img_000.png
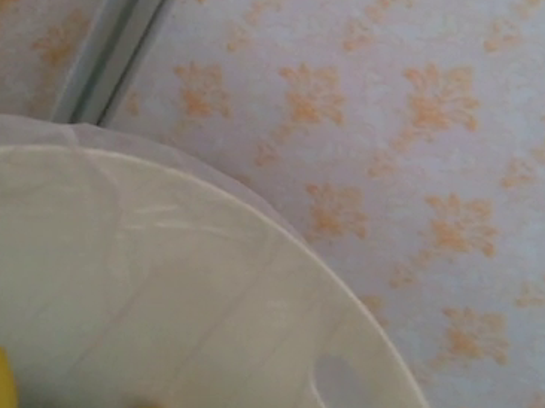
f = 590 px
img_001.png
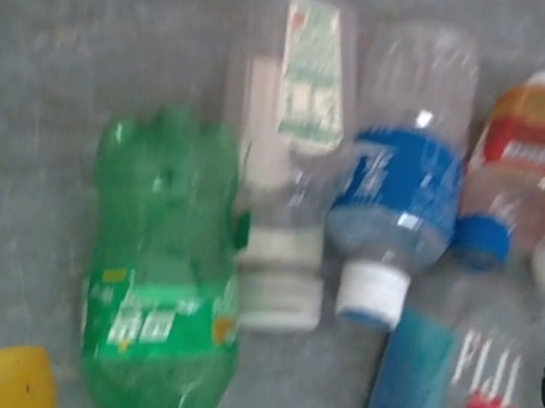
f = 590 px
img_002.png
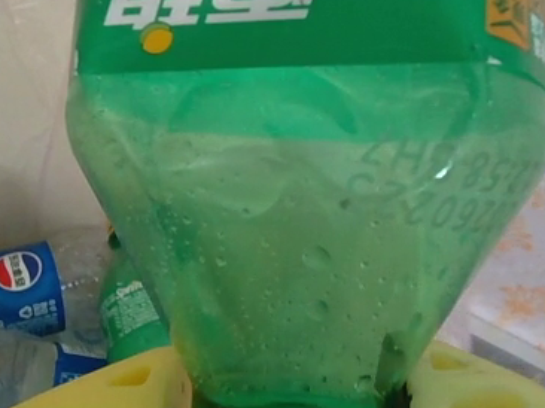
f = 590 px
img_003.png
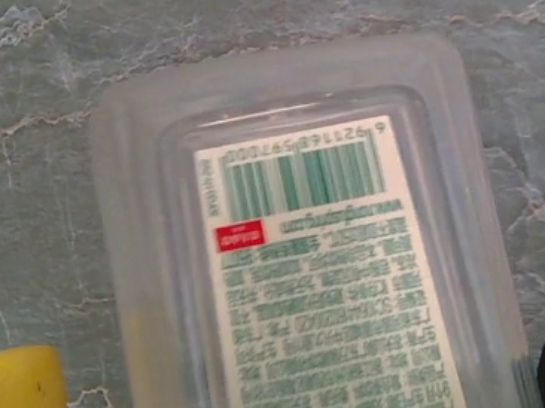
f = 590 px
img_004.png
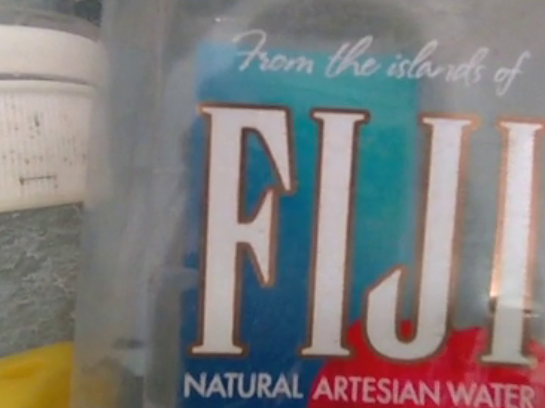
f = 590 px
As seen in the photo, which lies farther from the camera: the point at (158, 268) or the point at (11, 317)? point at (11, 317)
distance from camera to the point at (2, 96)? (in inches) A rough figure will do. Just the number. 3
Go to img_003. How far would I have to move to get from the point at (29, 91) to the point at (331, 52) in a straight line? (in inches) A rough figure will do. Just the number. 3
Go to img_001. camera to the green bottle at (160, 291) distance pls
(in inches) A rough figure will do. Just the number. 9
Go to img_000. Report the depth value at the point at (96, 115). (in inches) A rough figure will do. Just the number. 20
